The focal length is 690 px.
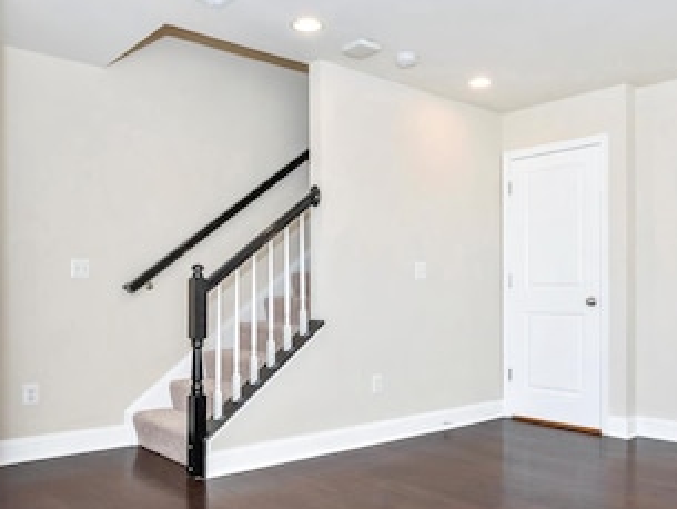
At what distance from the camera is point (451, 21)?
3.69 metres

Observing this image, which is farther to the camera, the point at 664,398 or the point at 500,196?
the point at 500,196

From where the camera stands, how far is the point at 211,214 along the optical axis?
4.85m

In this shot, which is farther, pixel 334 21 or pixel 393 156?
pixel 393 156

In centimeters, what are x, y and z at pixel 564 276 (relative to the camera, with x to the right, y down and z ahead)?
(168, 17, 505)

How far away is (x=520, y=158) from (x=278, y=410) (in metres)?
2.78

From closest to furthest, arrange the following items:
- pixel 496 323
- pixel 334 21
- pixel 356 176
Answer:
pixel 334 21
pixel 356 176
pixel 496 323

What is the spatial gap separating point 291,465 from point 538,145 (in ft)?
9.95

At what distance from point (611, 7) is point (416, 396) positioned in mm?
2716

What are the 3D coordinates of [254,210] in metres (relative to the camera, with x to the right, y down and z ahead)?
(-0.61, -0.32, 5.04)

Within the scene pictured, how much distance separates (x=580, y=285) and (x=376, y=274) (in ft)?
5.08

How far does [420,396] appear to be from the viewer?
4815 mm

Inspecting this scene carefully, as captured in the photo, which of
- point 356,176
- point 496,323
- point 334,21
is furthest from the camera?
point 496,323

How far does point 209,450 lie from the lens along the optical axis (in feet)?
12.2

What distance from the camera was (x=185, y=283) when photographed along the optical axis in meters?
4.73

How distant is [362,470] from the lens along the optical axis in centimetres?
386

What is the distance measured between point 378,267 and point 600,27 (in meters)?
1.94

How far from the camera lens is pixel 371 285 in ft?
14.9

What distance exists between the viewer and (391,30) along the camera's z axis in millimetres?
3835

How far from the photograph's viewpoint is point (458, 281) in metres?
5.13

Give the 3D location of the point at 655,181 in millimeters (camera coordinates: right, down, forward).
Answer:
(2201, -501, 4738)

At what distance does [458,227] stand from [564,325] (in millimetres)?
1067

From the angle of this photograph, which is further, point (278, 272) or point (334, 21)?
point (278, 272)
